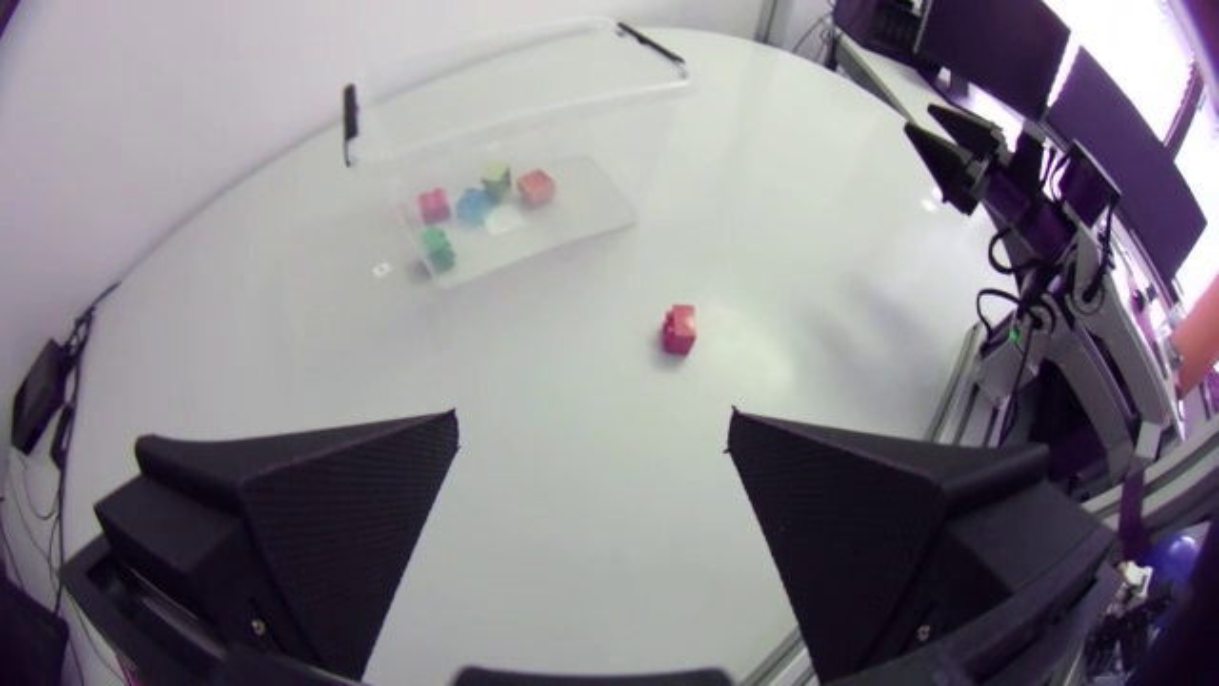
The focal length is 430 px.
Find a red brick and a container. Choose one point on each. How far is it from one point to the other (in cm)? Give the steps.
Red brick: pixel (679, 328), depth ≈ 35.8 cm
Container: pixel (570, 206), depth ≈ 39.6 cm
Difference in the image plane ≈ 14.6 cm
Depth difference = 39.6 - 35.8 = 3.8 cm
Straight-line distance = sqrt(difference in the image plane^2 + depth difference^2) = sqrt(14.6^2 + 3.8^2) = 15.1 cm
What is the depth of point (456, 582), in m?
0.26
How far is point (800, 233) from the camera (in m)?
0.47
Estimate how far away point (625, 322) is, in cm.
39.2
